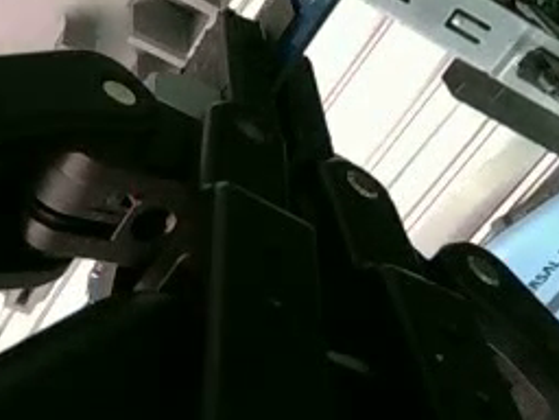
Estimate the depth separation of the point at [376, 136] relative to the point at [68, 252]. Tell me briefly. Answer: About 31.9 centimeters further away.
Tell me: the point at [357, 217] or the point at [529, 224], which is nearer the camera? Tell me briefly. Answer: Closer: the point at [357, 217]
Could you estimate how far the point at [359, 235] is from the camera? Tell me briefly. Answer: It's roughly 11.9 centimeters from the lens.
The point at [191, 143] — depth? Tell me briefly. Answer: It's roughly 12.0 centimeters from the lens.
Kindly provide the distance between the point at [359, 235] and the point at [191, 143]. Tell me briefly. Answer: 2.6 centimeters
